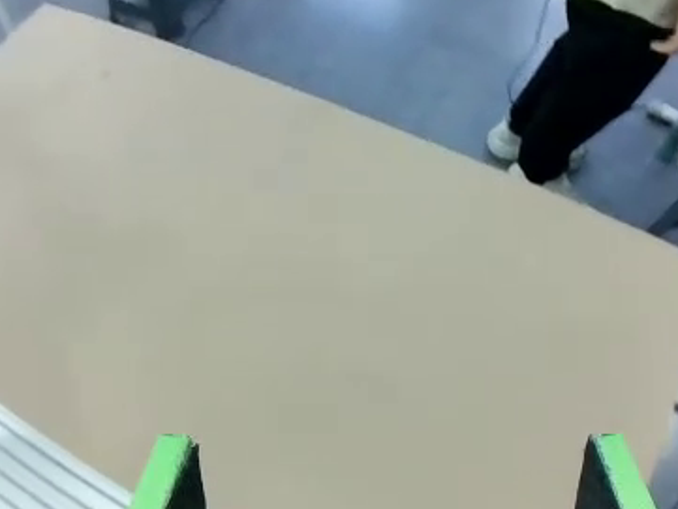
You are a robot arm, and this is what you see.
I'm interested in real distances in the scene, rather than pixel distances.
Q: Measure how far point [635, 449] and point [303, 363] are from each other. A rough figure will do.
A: 40 centimeters
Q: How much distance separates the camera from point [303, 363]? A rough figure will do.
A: 78 centimeters
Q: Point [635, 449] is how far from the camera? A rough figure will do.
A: 72 centimeters
